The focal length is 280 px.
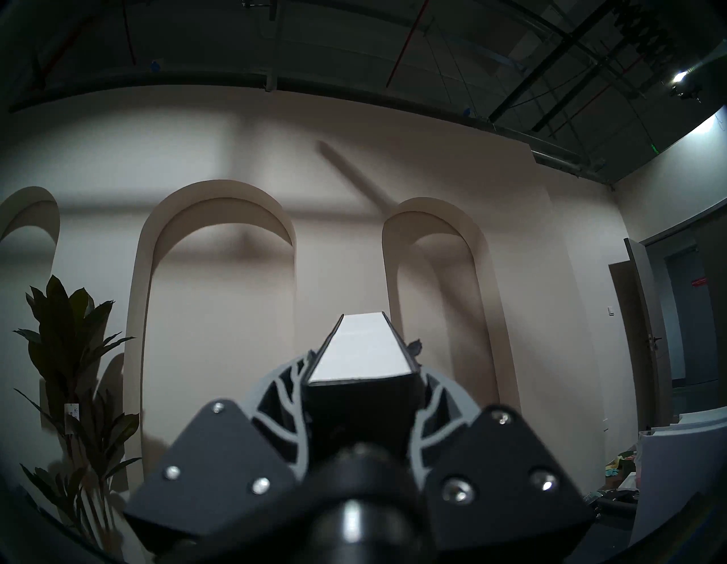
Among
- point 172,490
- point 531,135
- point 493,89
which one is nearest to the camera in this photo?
point 172,490

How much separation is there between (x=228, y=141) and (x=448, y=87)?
3495 mm

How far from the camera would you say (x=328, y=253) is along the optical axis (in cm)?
151.2

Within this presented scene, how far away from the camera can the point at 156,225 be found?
139.2 centimetres

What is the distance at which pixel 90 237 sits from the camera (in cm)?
117.5

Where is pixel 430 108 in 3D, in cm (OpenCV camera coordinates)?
(57.7, -142.0, 210.8)

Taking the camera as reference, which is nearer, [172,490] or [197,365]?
[172,490]

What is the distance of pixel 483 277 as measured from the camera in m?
1.894

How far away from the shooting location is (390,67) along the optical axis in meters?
3.341

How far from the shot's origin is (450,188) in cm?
191.4

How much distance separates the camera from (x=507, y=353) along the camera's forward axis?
65.82 inches

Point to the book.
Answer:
(363, 351)

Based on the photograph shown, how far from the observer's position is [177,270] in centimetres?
144.5

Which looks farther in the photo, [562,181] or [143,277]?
[562,181]

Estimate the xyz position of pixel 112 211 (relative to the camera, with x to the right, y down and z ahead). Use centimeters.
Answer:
(-128.7, -37.6, 124.4)

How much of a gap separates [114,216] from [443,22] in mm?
3964

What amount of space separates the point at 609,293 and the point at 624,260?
2.325 ft

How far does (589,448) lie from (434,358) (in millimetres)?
1333
